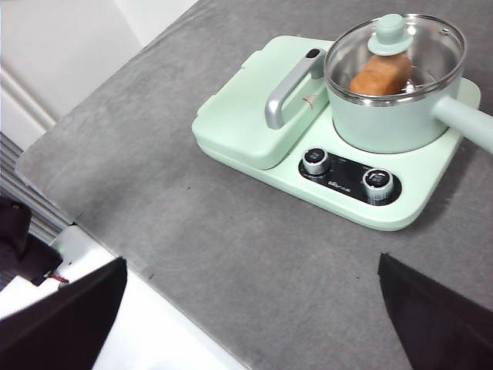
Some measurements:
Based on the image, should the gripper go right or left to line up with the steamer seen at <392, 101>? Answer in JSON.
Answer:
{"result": "right"}
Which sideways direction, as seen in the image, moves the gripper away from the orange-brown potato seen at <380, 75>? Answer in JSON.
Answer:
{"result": "left"}
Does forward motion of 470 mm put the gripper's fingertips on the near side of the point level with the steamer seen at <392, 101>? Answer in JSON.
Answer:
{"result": false}
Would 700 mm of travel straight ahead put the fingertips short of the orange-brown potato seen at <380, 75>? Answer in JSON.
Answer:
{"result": false}
